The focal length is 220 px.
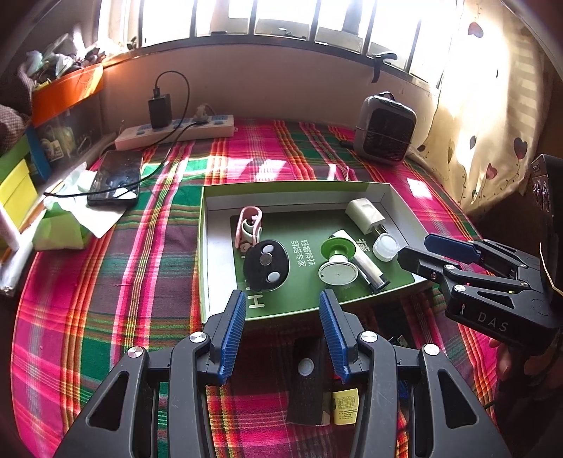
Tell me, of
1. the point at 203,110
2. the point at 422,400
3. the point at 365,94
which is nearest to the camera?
the point at 422,400

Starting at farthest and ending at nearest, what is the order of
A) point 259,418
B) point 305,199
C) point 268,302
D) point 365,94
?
1. point 365,94
2. point 305,199
3. point 268,302
4. point 259,418

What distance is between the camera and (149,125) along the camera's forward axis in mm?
357

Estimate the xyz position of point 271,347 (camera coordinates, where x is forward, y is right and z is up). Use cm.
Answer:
(15.2, -0.7, -8.3)

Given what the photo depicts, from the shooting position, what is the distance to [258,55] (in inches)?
14.14

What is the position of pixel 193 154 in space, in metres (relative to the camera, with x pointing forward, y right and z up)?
(0.325, -0.147, 0.144)

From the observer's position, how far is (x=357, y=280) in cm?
20.0

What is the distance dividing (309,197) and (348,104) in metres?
0.393

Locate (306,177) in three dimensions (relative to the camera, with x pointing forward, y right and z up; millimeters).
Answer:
(311, 38, 92)

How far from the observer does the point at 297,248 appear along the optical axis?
0.715ft

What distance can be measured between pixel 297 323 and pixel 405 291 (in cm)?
10.5

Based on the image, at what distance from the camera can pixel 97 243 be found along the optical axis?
18.6cm

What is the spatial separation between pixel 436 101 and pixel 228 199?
62.4cm

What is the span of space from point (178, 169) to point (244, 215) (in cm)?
16.1

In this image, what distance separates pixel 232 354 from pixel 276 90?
1.757 feet

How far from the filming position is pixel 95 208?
0.194m

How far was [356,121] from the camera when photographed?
50.2 centimetres

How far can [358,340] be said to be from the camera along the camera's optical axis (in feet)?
0.247

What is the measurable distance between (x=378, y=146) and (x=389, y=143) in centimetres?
2.3

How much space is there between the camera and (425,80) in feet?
1.348

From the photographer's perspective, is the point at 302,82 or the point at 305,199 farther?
the point at 302,82

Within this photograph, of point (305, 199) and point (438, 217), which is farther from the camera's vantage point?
point (438, 217)

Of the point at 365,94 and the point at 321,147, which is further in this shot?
the point at 365,94
